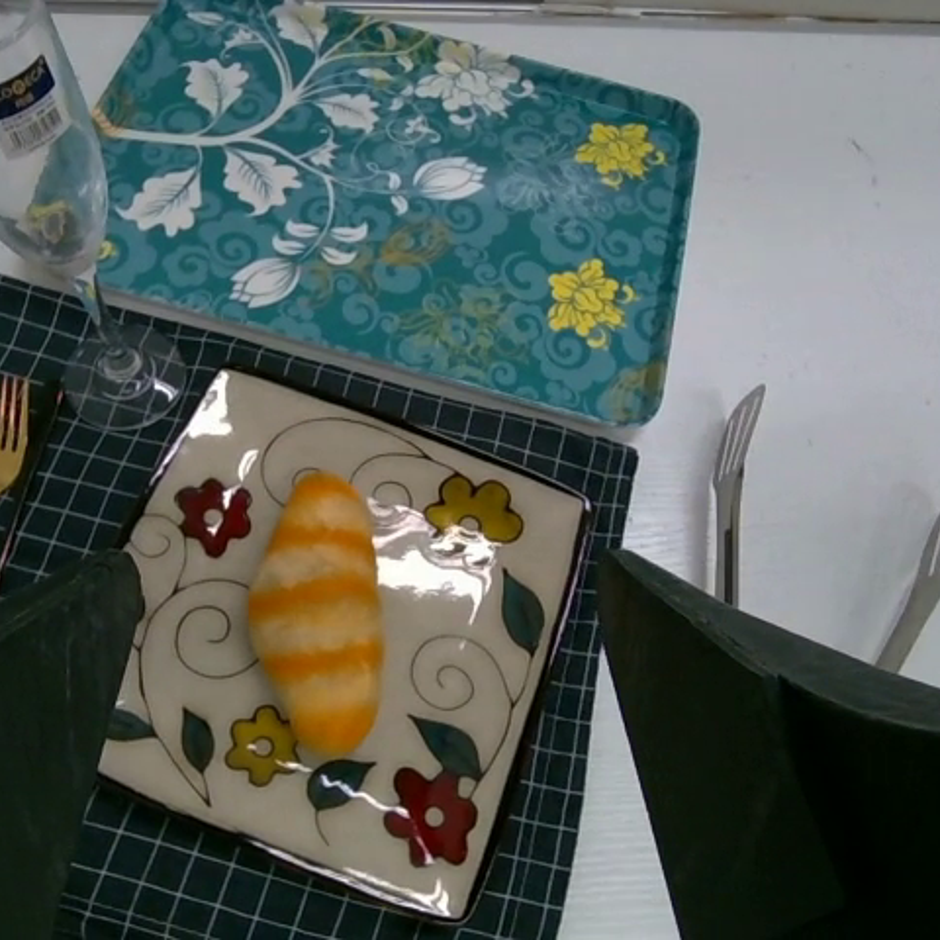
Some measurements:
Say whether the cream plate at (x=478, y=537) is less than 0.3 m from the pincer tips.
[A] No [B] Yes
B
